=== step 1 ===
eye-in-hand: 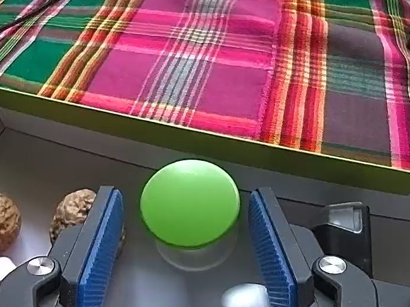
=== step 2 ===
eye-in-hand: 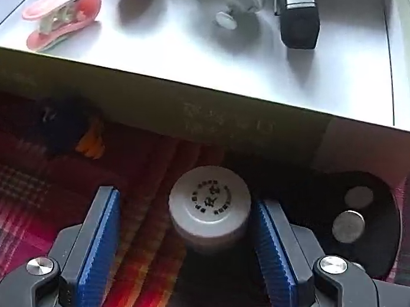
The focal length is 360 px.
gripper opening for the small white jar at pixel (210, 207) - 1.0 in
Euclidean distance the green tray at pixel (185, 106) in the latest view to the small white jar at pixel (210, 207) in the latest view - 1.5 in
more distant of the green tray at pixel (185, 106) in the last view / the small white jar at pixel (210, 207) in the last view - the green tray
